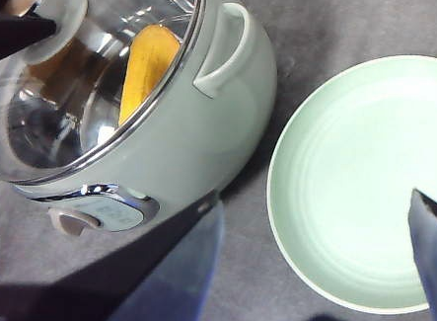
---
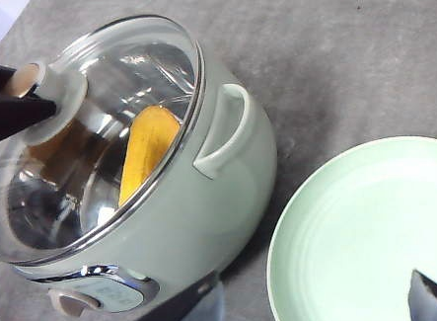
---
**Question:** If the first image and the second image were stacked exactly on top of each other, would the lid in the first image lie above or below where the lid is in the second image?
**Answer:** above

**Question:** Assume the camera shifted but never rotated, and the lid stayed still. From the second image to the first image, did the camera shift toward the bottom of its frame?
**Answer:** yes

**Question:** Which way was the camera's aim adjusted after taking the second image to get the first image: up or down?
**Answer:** down

